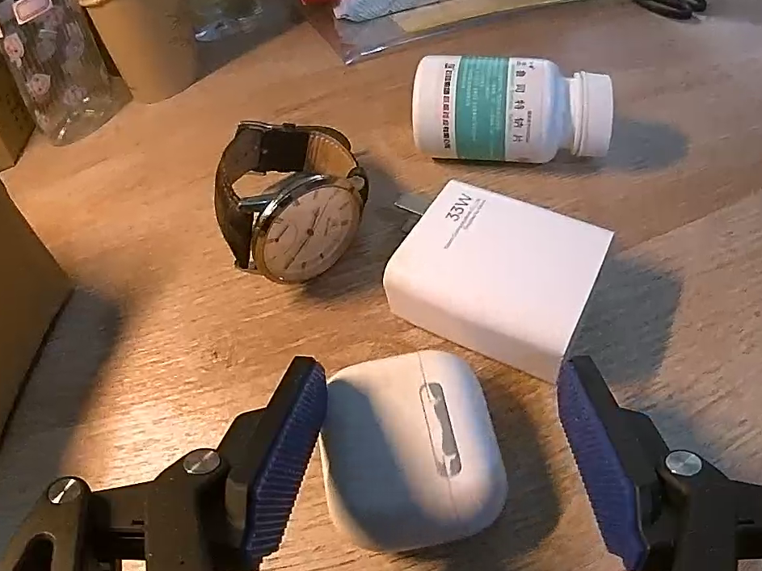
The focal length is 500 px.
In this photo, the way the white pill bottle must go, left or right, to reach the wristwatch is left.
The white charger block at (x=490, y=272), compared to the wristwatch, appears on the right side in the image.
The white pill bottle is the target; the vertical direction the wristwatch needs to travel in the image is up.
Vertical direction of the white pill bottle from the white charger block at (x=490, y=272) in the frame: up
